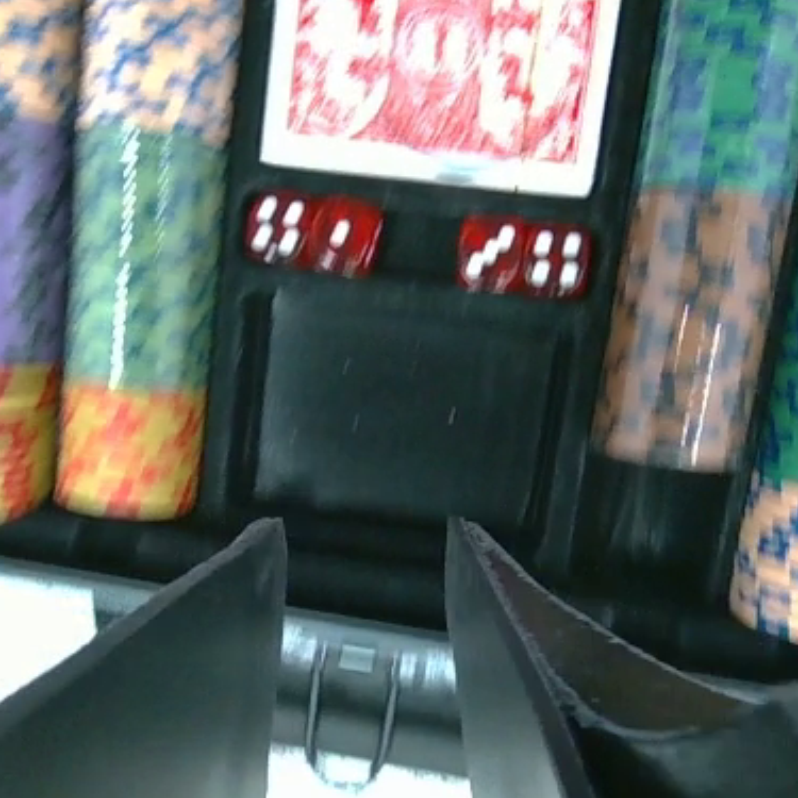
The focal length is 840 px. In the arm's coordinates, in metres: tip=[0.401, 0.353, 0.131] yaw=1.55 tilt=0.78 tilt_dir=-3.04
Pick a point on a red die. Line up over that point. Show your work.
Red die: at (490, 239)
Going straight down, the gripper lands at: (407, 460)
Error right in the picture ≈ 0.025 m
Error up in the picture ≈ 0.065 m
Picture right, in the arm's axes = (cos(yaw), sin(yaw)) = (cos(1.55), sin(1.55)) = (0.021, 1.000)
Picture up, in the arm's axes = (-sin(yaw), cos(yaw)) = (-1.000, 0.021)
Move = error right · picture right + error up · picture up = 0.025 · (0.021, 1.000) + 0.065 · (-1.000, 0.021) = (-0.064, 0.026) m
Target = tip + move = (0.401, 0.353) + (-0.064, 0.026) = (0.337, 0.379) m
Length of the move = √((-0.064)² + 0.026²) = 0.069 m
Lined up to begin with (within 0.02 m)? 0.069 ≥ 0.02, so no
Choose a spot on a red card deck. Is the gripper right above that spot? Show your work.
Red card deck: at (437, 56)
Going straight down, the gripper lands at: (407, 460)
Error right in the picture ≈ 0.011 m
Error up in the picture ≈ 0.111 m
Picture right, in the arm's axes = (cos(yaw), sin(yaw)) = (cos(1.55), sin(1.55)) = (0.021, 1.000)
Picture up, in the arm's axes = (-sin(yaw), cos(yaw)) = (-1.000, 0.021)
Move = error right · picture right + error up · picture up = 0.011 · (0.021, 1.000) + 0.111 · (-1.000, 0.021) = (-0.111, 0.013) m
Target = tip + move = (0.401, 0.353) + (-0.111, 0.013) = (0.290, 0.366) m
Length of the move = √((-0.111)² + 0.013²) = 0.112 m
Lined up (within 0.02 m)? 0.112 ≥ 0.02, so no
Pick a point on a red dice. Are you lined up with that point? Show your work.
Red dice: at (347, 226)
Going straight down, the gripper lands at: (407, 460)
Error right in the picture ≈ -0.014 m
Error up in the picture ≈ 0.069 m
Picture right, in the arm's axes = (cos(yaw), sin(yaw)) = (cos(1.55), sin(1.55)) = (0.021, 1.000)
Picture up, in the arm's axes = (-sin(yaw), cos(yaw)) = (-1.000, 0.021)
Move = error right · picture right + error up · picture up = -0.014 · (0.021, 1.000) + 0.069 · (-1.000, 0.021) = (-0.069, -0.013) m
Target = tip + move = (0.401, 0.353) + (-0.069, -0.013) = (0.332, 0.340) m
Length of the move = √((-0.069)² + (-0.013)²) = 0.070 m
Lined up (within 0.02 m)? 0.070 ≥ 0.02, so no
